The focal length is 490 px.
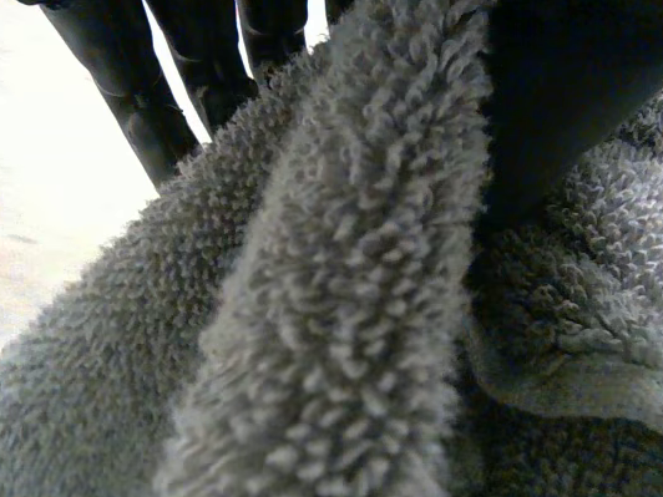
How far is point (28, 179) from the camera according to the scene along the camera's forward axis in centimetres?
62.3

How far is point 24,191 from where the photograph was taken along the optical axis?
61.7 centimetres

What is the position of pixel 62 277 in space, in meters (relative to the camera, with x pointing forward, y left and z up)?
(0.579, 0.315, -0.034)

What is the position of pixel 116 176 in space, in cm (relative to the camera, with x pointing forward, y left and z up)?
(65.6, 28.6, 9.6)

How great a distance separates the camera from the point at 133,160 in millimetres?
672

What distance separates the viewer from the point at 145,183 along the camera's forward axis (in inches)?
25.99

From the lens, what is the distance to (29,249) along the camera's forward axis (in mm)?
586

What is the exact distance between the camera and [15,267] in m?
0.572

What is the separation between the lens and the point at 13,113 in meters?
0.660

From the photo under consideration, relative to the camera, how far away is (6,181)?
0.617 m

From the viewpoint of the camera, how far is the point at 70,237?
60.4 centimetres

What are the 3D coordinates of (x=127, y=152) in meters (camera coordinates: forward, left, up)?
(0.675, 0.279, 0.132)
